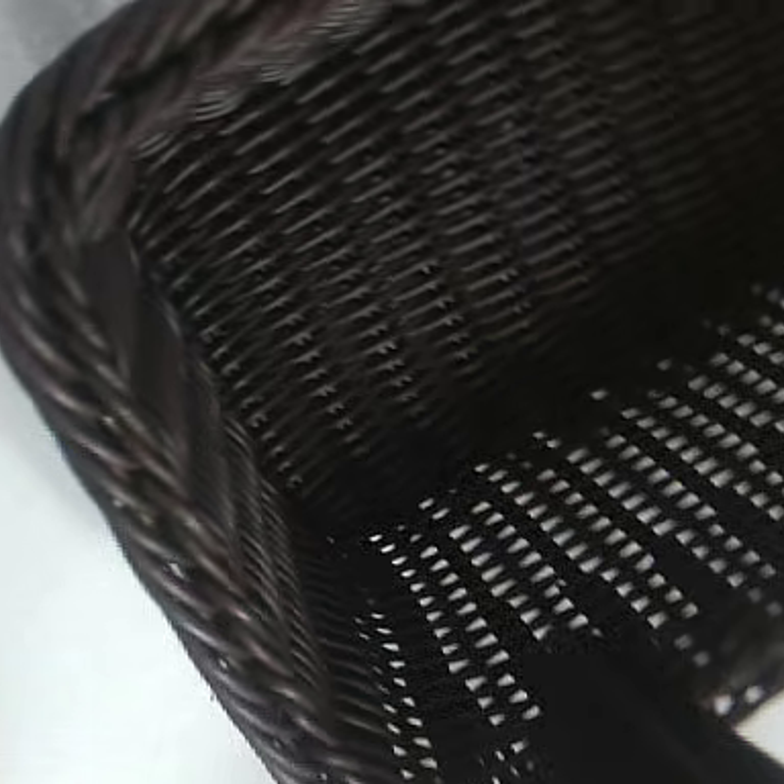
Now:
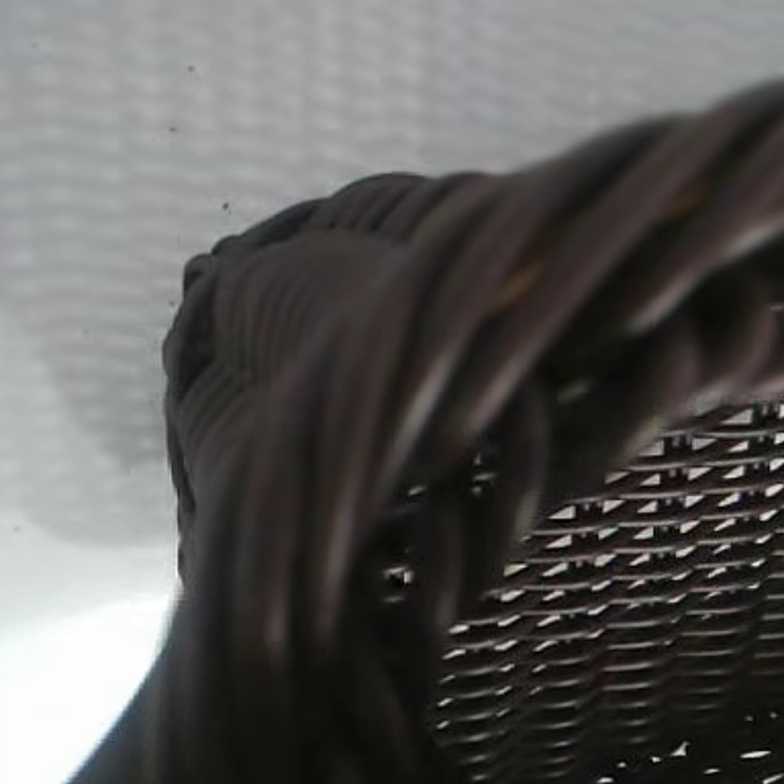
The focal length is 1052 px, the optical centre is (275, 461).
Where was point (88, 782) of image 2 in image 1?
on the gripper
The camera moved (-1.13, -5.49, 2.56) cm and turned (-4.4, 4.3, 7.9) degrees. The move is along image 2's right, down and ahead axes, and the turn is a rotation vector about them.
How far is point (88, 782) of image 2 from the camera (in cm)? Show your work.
In image 1: it moves with the camera, so can't triangulate
Estimated depth ~ 8.6 cm
